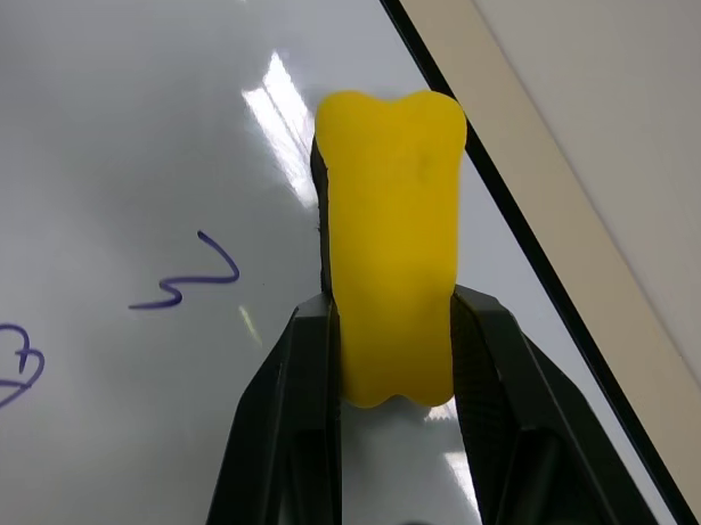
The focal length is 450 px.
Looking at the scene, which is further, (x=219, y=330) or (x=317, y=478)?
(x=219, y=330)

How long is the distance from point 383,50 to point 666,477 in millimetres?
146

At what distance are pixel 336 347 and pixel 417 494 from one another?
0.183ft

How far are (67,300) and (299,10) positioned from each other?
99 millimetres

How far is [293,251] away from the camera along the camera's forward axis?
11.9 centimetres

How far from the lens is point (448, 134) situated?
9.7cm

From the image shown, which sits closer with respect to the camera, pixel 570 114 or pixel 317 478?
pixel 317 478

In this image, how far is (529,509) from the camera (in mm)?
65

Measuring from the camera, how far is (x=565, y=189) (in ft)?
0.434

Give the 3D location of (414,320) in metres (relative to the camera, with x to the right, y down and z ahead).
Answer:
(0.013, 0.012, 0.093)

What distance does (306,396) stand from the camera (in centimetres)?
6.6

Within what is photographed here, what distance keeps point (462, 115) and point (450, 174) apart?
0.53 inches

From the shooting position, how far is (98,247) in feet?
0.380

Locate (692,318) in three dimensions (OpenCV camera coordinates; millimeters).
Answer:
(103, 17, 135)

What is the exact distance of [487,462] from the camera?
72 millimetres

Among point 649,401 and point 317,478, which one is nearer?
point 317,478

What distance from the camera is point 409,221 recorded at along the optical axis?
0.094 metres

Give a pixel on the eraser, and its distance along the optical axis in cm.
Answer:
(390, 288), 9.3 cm
